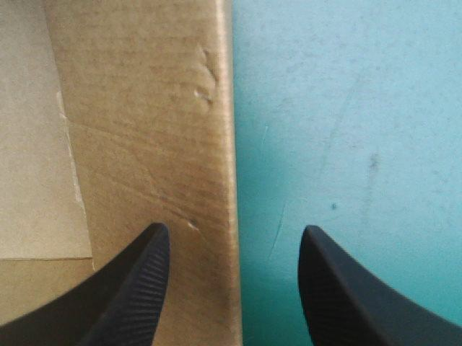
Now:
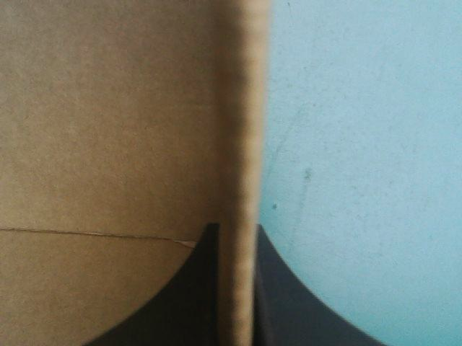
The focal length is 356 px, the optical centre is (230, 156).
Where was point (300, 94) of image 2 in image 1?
[358, 56]
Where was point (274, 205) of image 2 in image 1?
[333, 205]
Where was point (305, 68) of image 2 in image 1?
[363, 17]
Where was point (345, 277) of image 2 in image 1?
[427, 282]
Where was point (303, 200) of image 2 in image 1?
[370, 195]
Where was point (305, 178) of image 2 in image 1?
[371, 167]
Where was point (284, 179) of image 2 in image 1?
[344, 170]
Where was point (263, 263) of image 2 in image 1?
on the gripper
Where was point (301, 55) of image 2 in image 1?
out of view
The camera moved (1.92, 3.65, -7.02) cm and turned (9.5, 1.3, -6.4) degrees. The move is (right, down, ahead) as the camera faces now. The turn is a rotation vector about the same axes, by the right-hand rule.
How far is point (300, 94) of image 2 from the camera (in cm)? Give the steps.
Same point in image 1: (358, 56)
Lens distortion: small
With the camera's turn undone = (358, 56) rotated by (-9.5, -1.3, 6.4) degrees = (352, 132)
Disparity in x = 352 - 300 = 52 px
Pixels from centre = 352 - 230 = 122 px
Depth = (focal length × move right - pixels from centre × move ahead) / disparity = (356 × 1.92 - 122 × (-7.02)) / 52 = (683.52 - (-856.44)) / 52 = 1539.96 / 52 = 29.6 cm
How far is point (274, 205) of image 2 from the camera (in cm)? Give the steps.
Same point in image 1: (333, 205)
Lens distortion: small
With the camera's turn undone = (333, 205) rotated by (-9.5, -1.3, 6.4) degrees = (319, 278)
Disparity in y = 278 - 205 = 73 px
Pixels from centre = 278 - 156 = 122 px
Depth = (focal length × move down - pixels from centre × move ahead) / disparity = (356 × 3.65 - 122 × (-7.02)) / 73 = (1299.4 - (-856.44)) / 73 = 2155.84 / 73 = 29.5 cm
